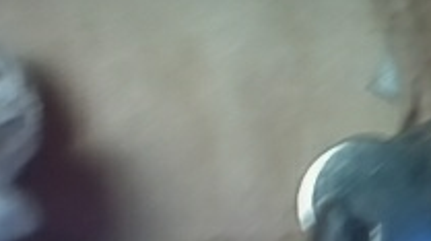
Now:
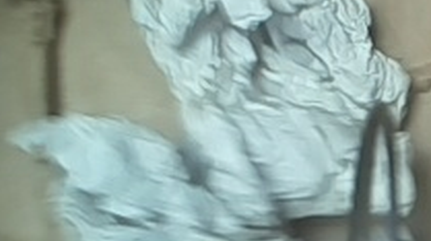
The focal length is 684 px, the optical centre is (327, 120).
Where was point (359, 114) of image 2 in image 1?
moved
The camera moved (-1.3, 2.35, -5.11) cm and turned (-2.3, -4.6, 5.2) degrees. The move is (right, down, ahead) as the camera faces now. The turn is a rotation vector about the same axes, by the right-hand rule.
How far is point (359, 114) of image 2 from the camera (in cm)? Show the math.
Match in image 1: it moved, so can't triangulate
Estimated depth: about 14.1 cm
